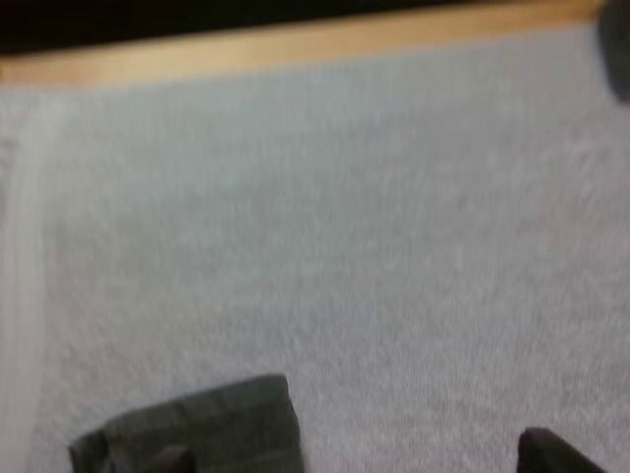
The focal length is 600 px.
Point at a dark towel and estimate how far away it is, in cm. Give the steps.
Location: (239, 428)
Opposite edges: (105, 424), (297, 424)
Size in the image = 297 − 105 = 192 px
True size ≈ 12.3 cm
Distance from the camera = focal length × true size / size in the image = 600 × 12.3 / 192 = 38.4 cm
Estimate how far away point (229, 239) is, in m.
0.518
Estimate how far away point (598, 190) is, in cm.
54.6
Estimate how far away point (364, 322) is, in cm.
47.7
